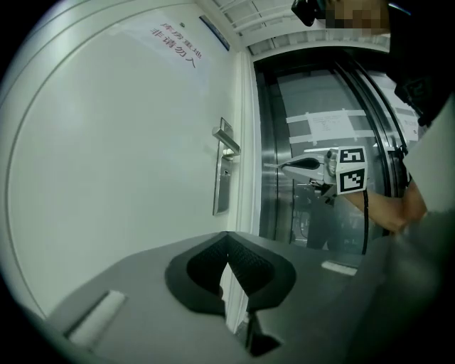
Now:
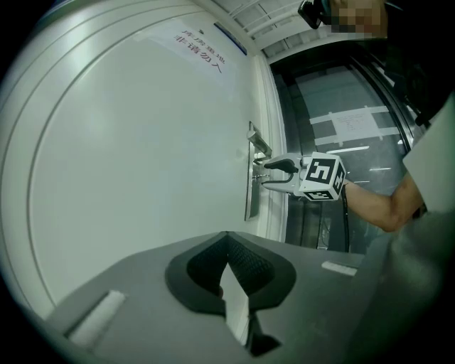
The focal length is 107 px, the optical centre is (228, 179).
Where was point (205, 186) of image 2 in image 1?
[169, 181]
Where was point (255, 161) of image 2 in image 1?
[224, 156]
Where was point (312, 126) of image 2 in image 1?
[288, 125]
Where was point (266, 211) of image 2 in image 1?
[235, 206]
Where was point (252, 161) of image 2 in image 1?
[221, 157]
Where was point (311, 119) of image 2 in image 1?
[288, 118]
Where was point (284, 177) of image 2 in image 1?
[254, 172]
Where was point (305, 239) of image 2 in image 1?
[280, 233]
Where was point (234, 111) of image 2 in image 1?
[205, 107]
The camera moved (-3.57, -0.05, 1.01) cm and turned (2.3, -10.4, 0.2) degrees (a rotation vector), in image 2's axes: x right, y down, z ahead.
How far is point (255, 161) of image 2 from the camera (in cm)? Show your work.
In image 1: (224, 156)
Lens distortion: small
Corrected for the turn = (224, 156) rotated by (-2.3, 10.4, -0.2) degrees = (243, 160)
Parallax in x = 243 - 255 = -12 px
Pixels from centre = 243 - 228 = 15 px
Depth = (focal length · move right - pixels from centre · move ahead) / parallax = (107 · (-3.57) - 15 · 1.01) / (-12) = (-381.99 - 15.15) / (-12) = -397.14 / (-12) = 33.1 cm
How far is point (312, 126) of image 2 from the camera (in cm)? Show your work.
In image 1: (288, 125)
Lens distortion: too large to triangulate
Depth by eye ≈ 61.8 cm
